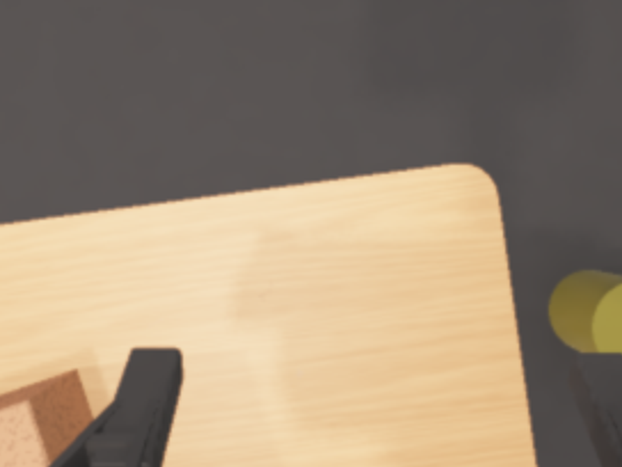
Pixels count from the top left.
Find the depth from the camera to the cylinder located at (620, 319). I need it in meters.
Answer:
Roughly 0.227 meters.
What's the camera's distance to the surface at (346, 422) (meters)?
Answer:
0.270 meters, roughly.
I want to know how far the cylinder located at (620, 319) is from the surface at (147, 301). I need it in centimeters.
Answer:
Looks like 14.7 centimeters.
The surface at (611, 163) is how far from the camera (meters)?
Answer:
The camera is 0.268 meters from the surface at (611, 163).
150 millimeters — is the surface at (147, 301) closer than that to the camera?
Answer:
no
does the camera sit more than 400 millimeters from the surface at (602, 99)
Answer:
no
